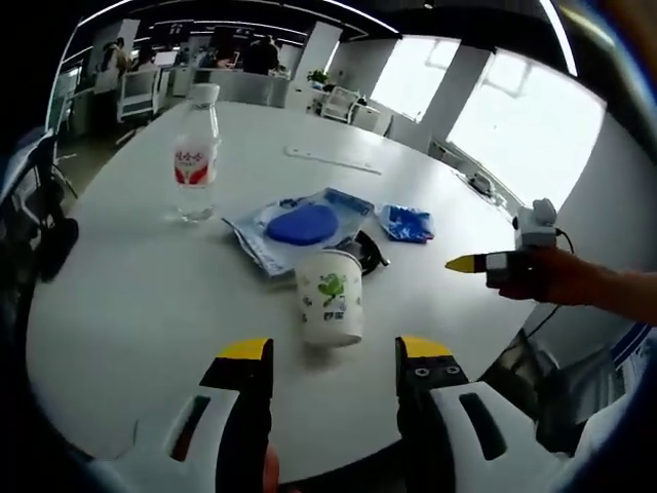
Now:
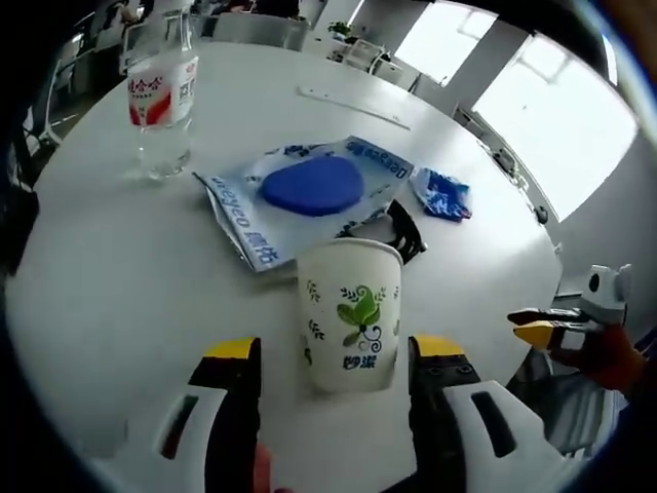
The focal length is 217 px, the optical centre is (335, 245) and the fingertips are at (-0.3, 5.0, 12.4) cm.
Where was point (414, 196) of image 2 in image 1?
[380, 227]
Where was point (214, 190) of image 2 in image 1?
[238, 230]
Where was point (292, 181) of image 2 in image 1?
[286, 224]
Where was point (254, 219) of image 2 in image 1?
[264, 248]
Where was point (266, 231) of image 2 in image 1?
[272, 255]
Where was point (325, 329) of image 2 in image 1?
[312, 298]
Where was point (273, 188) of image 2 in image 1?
[274, 229]
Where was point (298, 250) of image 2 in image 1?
[295, 262]
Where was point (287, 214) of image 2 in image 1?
[285, 245]
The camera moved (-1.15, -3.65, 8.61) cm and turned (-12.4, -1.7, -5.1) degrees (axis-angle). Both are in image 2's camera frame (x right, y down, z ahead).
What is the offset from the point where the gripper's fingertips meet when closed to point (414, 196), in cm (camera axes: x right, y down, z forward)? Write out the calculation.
In image 1: (380, 227)
Lens distortion: too large to triangulate
Depth by eye ≈ 28.5 cm
Right of the camera ≈ 11.0 cm
Down from the camera ≈ -6.8 cm
Offset = (right, down, depth) - fingertips = (11.0, -6.8, 28.5) - (-0.3, 5.0, 12.4) = (11.3, -11.8, 16.1) cm
Would the fingertips close on that exact spot? no
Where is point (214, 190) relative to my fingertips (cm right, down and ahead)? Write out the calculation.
In image 1: (238, 230)
Lens distortion: too large to triangulate
Depth by eye ≈ 13.9 cm
Right of the camera ≈ -9.0 cm
Down from the camera ≈ -4.0 cm
Offset = (right, down, depth) - fingertips = (-9.0, -4.0, 13.9) - (-0.3, 5.0, 12.4) = (-8.7, -9.0, 1.5) cm
Would the fingertips close on that exact spot? no
